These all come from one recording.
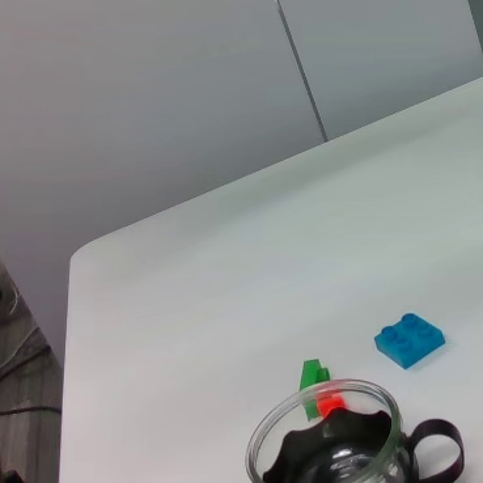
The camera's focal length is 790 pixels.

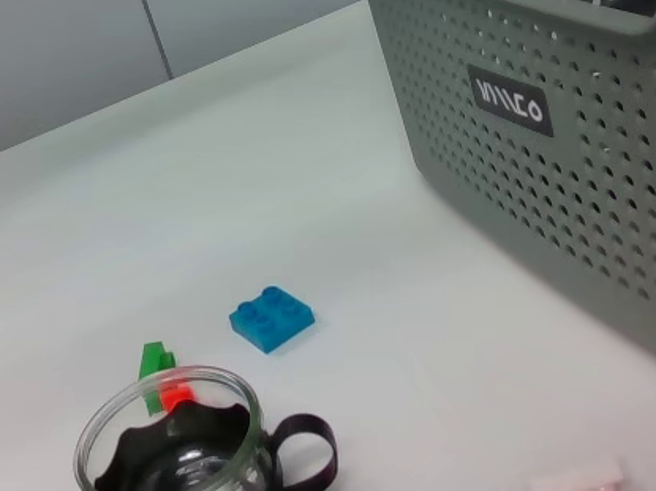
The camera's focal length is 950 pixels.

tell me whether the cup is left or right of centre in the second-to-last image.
right

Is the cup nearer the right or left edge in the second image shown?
left

